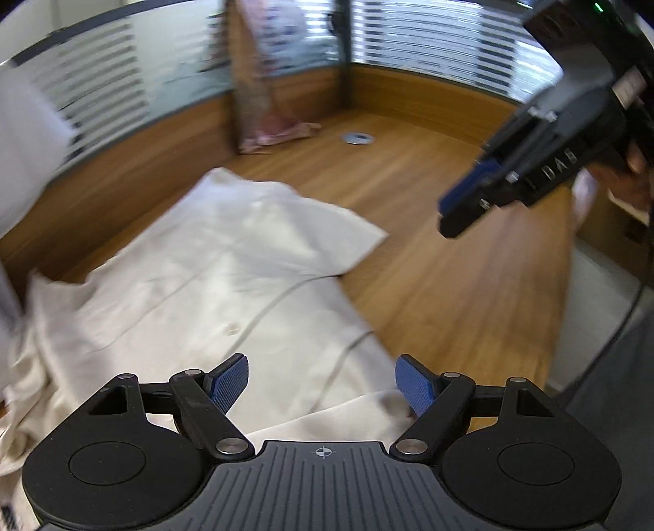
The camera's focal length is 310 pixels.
<question>What's the distance from my viewpoint to the surface at <587, 281>?</question>
<answer>About 406 mm from the camera.</answer>
<question>How far away does the surface at <416, 319> sit from the point where this was shot?</question>
<answer>The surface at <416, 319> sits about 293 mm away.</answer>
<question>At what distance from the camera does the surface at <299, 154> appear?</question>
<answer>It's about 531 mm away.</answer>
<question>Looking at this photo, what's the depth of the surface at <163, 78>?</question>
<answer>Looks like 325 mm.</answer>
<question>Can you tell me whether the surface at <556, 235> or the surface at <482, 446> is closer to the camera?</question>
<answer>The surface at <482, 446> is the nearer one.</answer>
